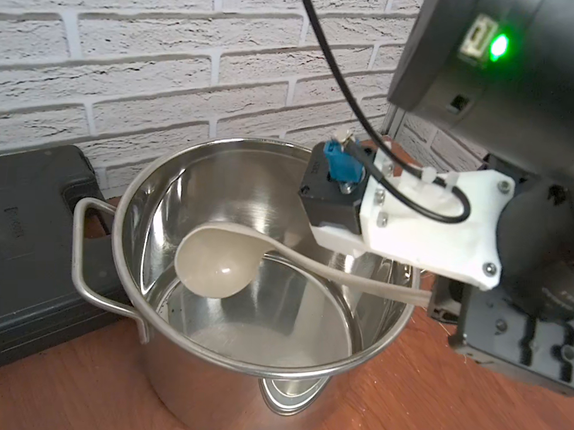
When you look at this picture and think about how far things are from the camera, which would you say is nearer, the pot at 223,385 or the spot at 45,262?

pot at 223,385

